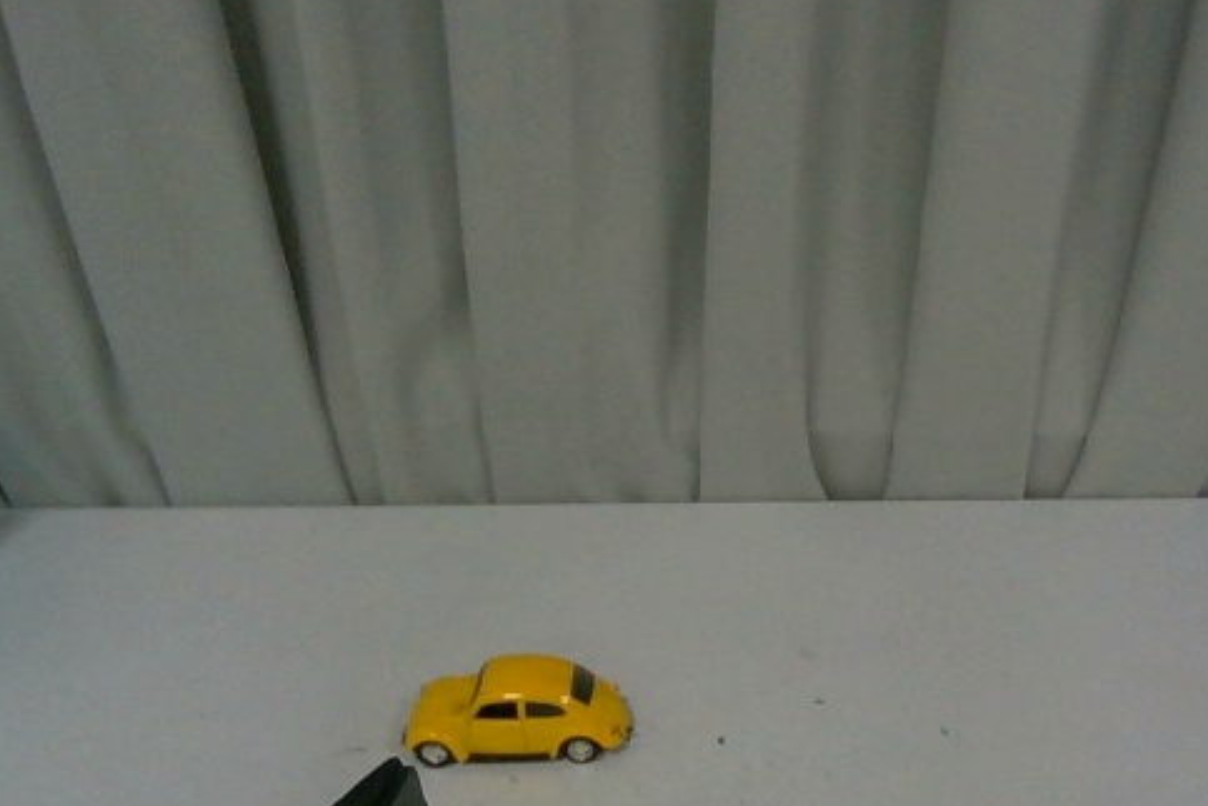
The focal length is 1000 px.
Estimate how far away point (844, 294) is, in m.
0.599
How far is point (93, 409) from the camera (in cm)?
62.8
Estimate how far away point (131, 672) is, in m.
0.532
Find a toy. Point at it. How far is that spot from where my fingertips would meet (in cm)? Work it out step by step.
Where the fingertips would meet: pixel (779, 766), depth ≈ 10.0 cm
Toy: pixel (518, 707), depth ≈ 43.3 cm
Ahead = object depth − fingertip depth = 43.3 − 10.0 = 33.3 cm
Right of the fingertips ≈ -8.7 cm
Down from the fingertips ≈ 4.9 cm
Straight-line distance = √(ahead² + right² + down²) = √(33.3² + (-8.7)² + 4.9²) = 34.8 cm
